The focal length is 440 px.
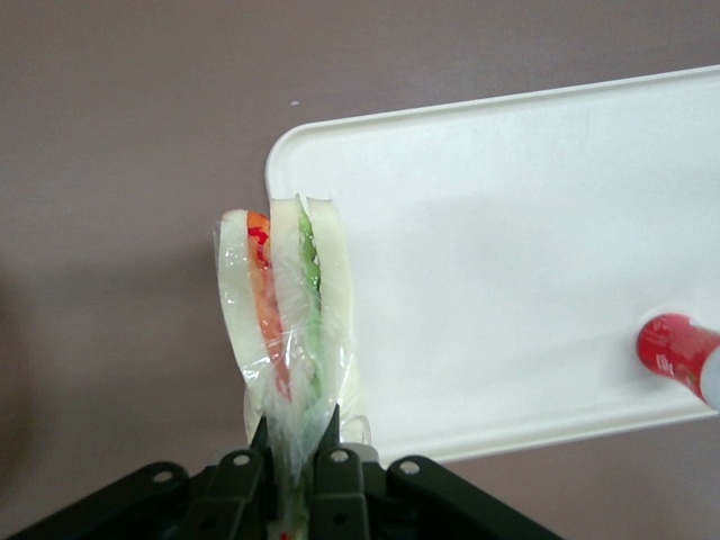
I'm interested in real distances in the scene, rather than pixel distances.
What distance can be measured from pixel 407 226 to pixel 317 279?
18.5 cm

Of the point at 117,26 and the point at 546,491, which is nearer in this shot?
the point at 117,26

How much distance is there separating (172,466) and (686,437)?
0.422 meters

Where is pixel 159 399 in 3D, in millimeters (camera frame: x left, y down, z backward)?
(159, 97, -338)

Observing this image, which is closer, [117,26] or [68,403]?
[117,26]

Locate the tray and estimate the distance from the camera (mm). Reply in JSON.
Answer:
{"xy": [518, 260], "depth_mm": 331}

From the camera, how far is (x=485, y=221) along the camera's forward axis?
12.76 inches

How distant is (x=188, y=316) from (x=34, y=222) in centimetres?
12.5

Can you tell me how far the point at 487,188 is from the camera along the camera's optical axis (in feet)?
1.050

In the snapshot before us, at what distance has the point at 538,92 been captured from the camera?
309mm

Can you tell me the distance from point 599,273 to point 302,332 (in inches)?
11.19

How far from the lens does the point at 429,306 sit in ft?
1.094

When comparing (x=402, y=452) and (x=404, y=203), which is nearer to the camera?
(x=404, y=203)

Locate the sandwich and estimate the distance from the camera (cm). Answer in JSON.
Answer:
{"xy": [288, 326], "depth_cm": 13.8}

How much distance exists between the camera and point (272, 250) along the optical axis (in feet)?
0.490

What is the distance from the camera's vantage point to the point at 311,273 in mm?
147

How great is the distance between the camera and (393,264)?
12.84 inches

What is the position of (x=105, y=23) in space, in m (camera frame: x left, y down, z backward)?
(0.171, -0.168, -0.288)

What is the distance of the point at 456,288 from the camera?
33.2 centimetres

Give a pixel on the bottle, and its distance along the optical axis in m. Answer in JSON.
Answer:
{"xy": [680, 354], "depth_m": 0.314}
